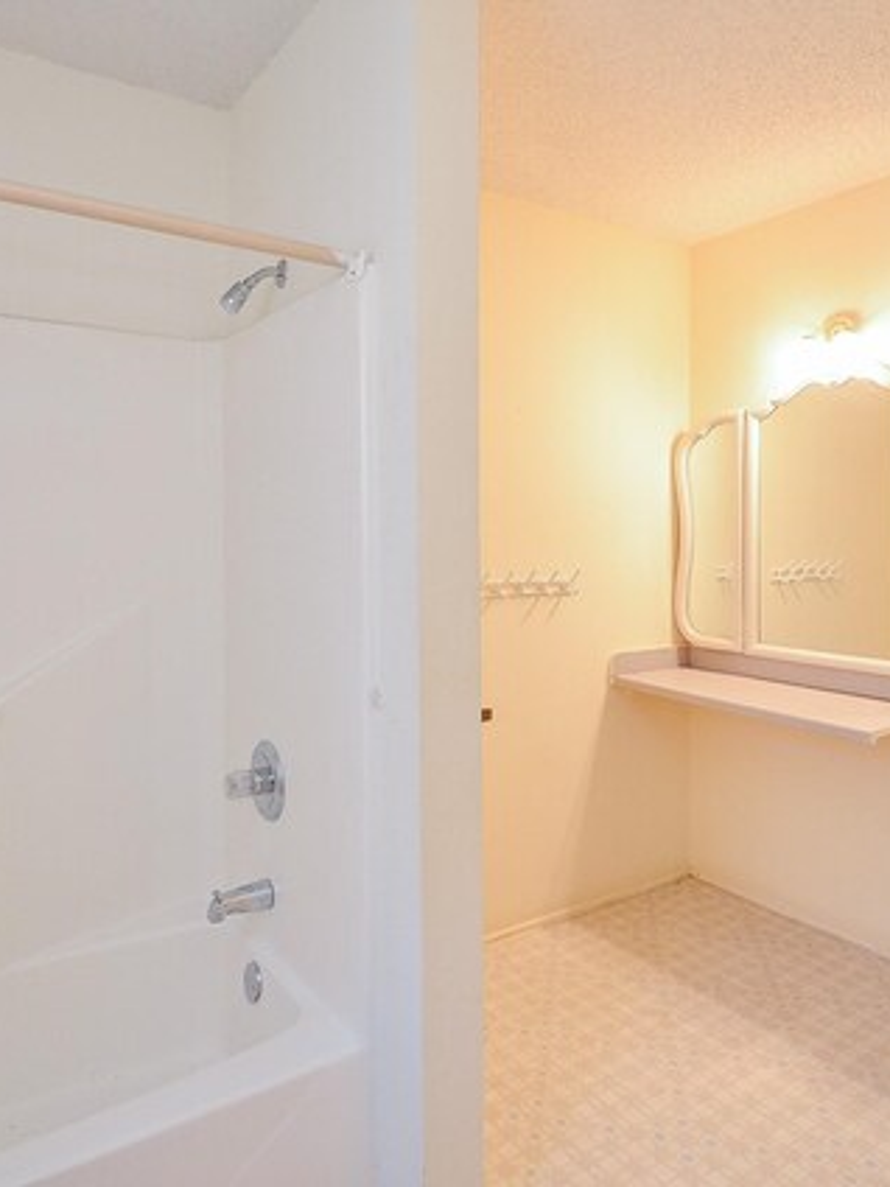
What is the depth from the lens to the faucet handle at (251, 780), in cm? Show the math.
Edges: (266, 739), (266, 821)
Actual size across the line of sight ≈ 17.0 cm
Size in pixels = 821 - 739 = 82 px
Focal length ≈ 800 px
Distance = focal length * actual size / size in pixels = 800 * 17.0 / 82 = 165.9 cm
